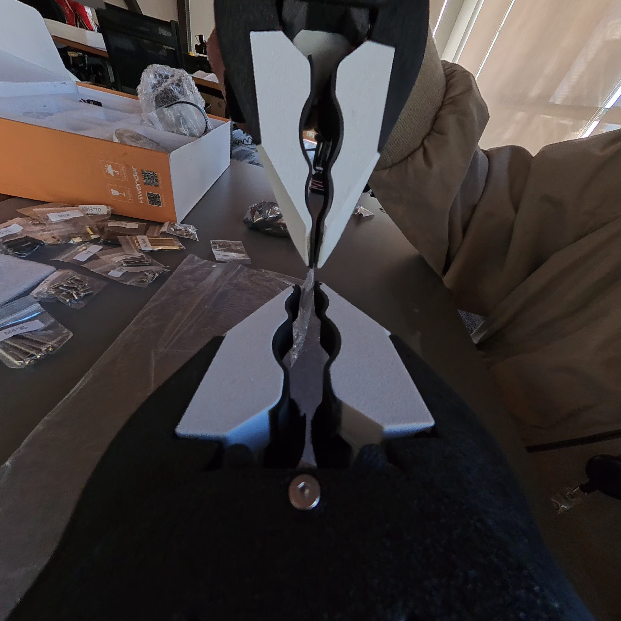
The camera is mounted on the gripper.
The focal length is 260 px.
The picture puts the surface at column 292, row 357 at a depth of 22 cm.
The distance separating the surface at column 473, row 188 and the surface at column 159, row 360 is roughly 38 cm.
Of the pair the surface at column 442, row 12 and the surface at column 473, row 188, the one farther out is the surface at column 442, row 12.
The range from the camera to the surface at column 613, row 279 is 22 cm.
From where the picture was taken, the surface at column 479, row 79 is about 313 cm away.
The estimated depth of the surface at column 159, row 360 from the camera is 20 cm.
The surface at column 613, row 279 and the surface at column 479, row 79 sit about 437 cm from each other.
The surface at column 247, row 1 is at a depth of 11 cm.
